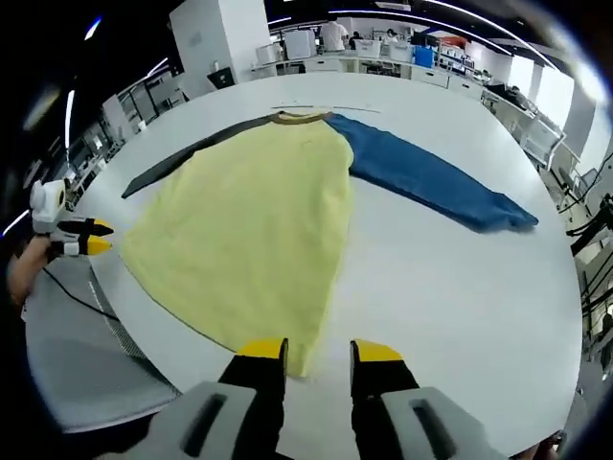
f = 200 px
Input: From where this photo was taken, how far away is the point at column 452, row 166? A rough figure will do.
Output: ~10 inches.
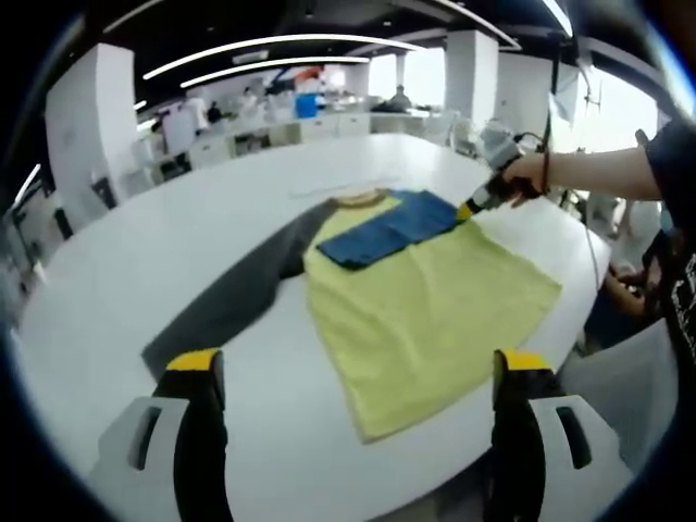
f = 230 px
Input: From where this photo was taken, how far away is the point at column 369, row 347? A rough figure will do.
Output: ~9 inches.
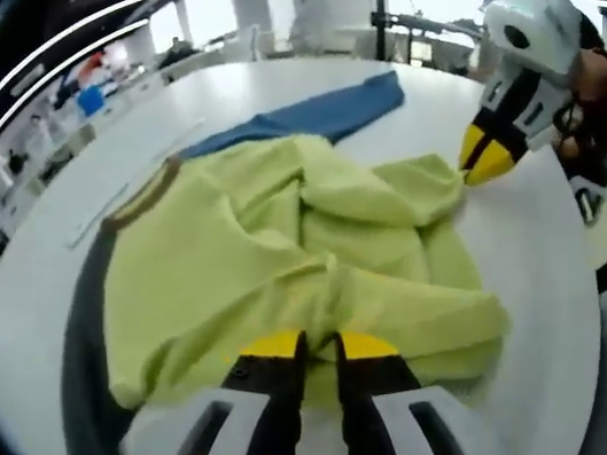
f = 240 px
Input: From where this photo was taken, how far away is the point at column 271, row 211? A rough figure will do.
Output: ~7 inches.
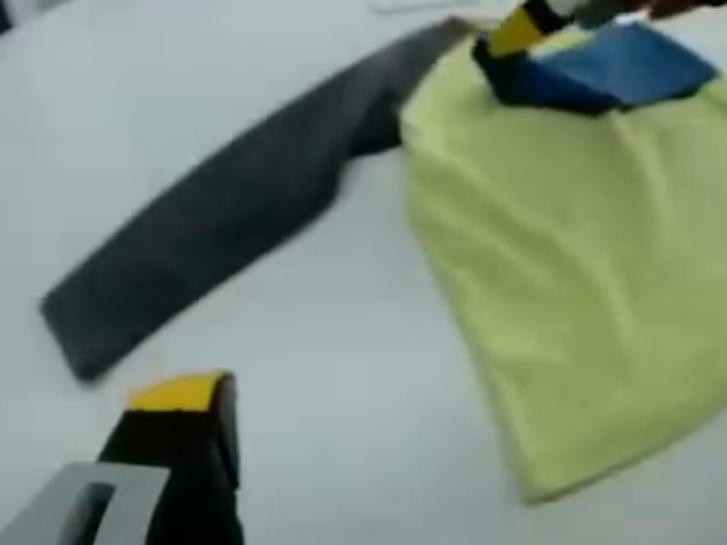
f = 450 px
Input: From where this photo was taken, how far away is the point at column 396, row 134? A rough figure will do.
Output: ~12 inches.
